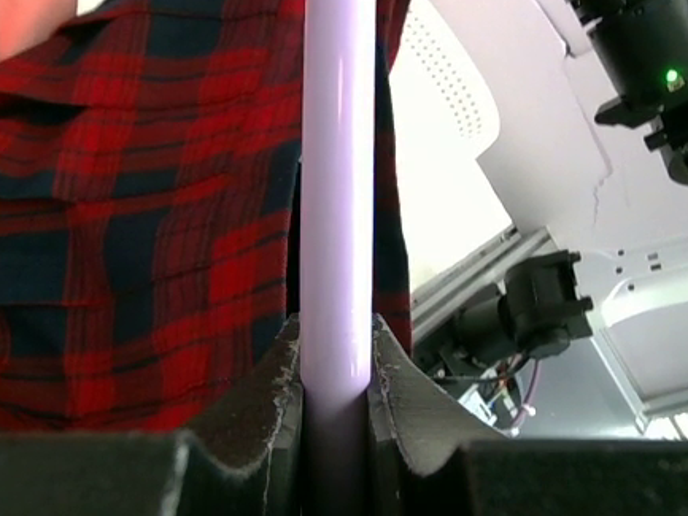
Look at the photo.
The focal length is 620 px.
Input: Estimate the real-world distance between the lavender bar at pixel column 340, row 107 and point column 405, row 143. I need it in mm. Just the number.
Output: 675
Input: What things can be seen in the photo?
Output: A pale purple bar held in dark gripper fingers, a red and dark plaid cloth, black robotic-looking parts, a white perforated surface and some cables are in view.
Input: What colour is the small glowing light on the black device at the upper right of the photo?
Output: Green
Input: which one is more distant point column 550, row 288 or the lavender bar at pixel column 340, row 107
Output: point column 550, row 288
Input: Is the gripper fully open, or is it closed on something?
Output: Closed on something
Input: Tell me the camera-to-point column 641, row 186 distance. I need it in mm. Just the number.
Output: 821
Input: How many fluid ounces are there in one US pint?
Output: 16 fluid ounces
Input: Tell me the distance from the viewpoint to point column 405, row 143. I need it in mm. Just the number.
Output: 762
